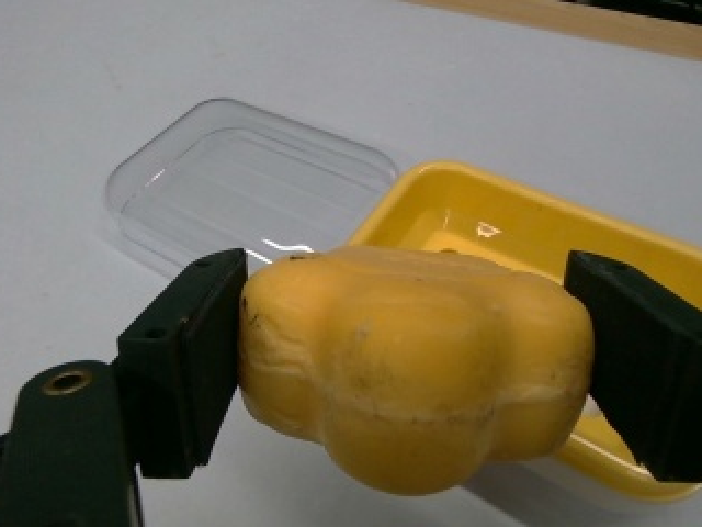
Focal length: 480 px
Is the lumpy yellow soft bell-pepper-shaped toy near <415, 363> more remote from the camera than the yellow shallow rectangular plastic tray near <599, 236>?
No
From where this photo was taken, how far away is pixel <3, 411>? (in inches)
7
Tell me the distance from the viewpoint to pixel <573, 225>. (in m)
0.18
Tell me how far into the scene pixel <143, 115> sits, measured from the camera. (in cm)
30
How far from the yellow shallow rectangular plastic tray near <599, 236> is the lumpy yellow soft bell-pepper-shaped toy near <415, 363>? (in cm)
14
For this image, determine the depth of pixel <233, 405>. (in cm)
18
